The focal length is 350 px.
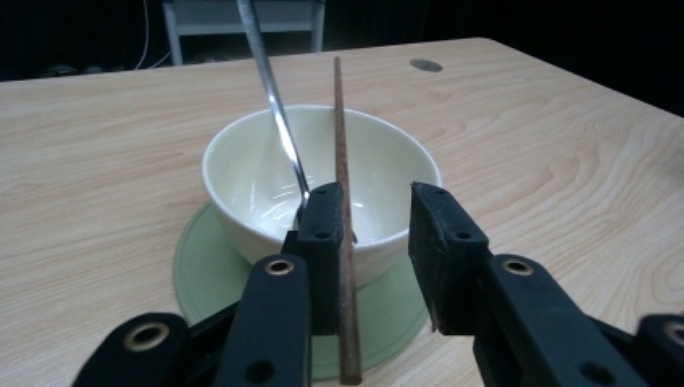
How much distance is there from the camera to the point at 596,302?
8.80 inches

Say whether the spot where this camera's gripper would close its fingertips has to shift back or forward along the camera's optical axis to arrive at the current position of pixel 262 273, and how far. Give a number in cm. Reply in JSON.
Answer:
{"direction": "back", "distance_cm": 4.5}

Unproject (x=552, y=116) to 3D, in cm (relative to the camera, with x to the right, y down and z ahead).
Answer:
(26.6, -9.7, 44.0)

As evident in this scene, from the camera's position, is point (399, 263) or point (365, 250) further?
point (399, 263)

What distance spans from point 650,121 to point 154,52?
185.4 centimetres

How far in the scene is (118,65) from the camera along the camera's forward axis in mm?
1671

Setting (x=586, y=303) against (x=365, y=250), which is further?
(x=586, y=303)

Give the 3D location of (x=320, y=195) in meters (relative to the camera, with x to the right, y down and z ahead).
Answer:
(-0.006, 0.001, 0.096)

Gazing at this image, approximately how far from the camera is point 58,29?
1.511 meters

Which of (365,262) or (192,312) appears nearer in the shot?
(365,262)

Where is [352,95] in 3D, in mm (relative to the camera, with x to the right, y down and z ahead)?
(12, -114, 407)

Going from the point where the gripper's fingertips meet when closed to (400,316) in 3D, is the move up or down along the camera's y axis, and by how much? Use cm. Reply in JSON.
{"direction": "down", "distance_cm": 6.1}

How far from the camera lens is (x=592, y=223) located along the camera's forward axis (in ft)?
0.935

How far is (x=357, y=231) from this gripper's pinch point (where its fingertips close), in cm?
11.7

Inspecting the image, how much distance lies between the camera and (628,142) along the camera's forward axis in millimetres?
412

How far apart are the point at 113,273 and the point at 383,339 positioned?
0.504 feet

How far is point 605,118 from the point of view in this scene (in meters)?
0.460

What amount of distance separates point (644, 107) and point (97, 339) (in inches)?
27.13

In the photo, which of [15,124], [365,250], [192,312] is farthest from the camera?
[15,124]

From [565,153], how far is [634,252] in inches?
5.36

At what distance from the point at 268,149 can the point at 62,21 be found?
1.869m

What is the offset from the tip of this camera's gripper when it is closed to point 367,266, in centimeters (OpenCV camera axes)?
(0.1, 2.5, 4.3)

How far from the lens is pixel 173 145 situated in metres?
0.292

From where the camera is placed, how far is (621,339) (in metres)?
0.062

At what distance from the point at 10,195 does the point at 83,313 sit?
0.382 ft

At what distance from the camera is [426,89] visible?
1.484 ft

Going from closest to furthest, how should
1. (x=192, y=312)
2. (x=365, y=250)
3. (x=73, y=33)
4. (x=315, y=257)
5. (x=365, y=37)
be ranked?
(x=315, y=257) → (x=365, y=250) → (x=192, y=312) → (x=73, y=33) → (x=365, y=37)
